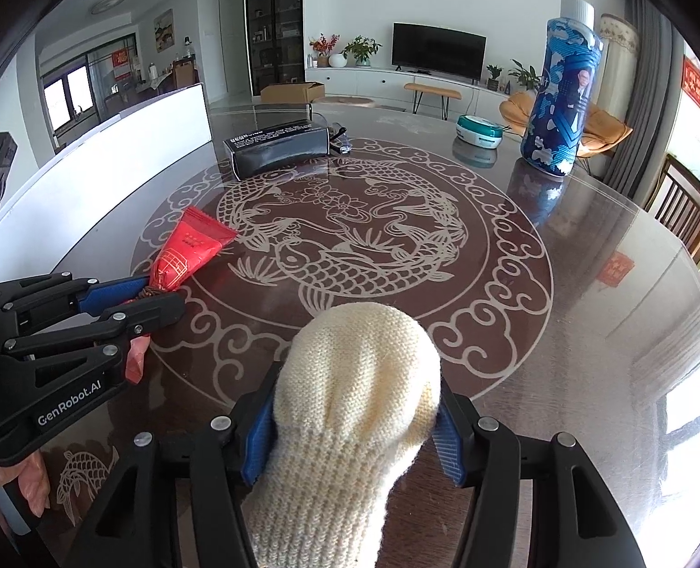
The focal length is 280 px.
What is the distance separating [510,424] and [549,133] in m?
0.363

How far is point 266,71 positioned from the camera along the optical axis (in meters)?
2.577

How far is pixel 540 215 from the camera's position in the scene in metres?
0.225

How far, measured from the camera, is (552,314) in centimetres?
14.7

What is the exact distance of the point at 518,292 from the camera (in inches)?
6.25

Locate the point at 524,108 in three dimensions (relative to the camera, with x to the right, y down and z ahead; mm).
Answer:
(1181, -1226, 1351)

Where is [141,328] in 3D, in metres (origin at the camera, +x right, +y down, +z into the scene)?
(-0.104, 0.021, 0.109)

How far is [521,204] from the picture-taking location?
0.235 m

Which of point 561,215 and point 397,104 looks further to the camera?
point 397,104

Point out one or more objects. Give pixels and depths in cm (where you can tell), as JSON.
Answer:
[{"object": "cream knitted glove", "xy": [358, 394], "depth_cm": 7.8}, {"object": "tall blue patterned bottle", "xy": [560, 95]}]

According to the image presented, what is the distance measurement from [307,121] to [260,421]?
0.996 feet

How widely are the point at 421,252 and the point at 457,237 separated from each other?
0.119ft

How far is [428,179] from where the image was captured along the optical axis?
253 mm

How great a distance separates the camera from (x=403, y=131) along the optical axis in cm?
35.7

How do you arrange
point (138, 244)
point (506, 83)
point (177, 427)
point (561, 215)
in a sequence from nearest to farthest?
1. point (177, 427)
2. point (138, 244)
3. point (561, 215)
4. point (506, 83)

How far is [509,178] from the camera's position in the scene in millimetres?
275

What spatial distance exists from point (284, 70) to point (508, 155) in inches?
131.49

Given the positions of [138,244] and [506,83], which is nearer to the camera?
[138,244]
